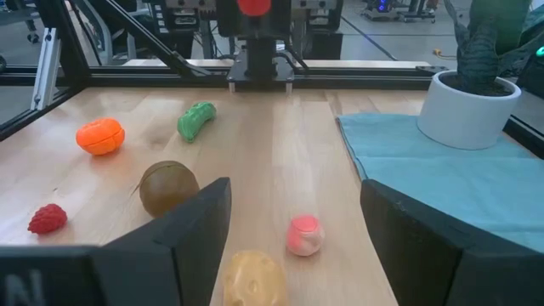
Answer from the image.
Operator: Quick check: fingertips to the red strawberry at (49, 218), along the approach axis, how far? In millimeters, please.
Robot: around 111mm
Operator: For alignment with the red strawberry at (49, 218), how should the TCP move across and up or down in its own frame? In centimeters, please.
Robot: left by 20.8cm, then down by 8.6cm
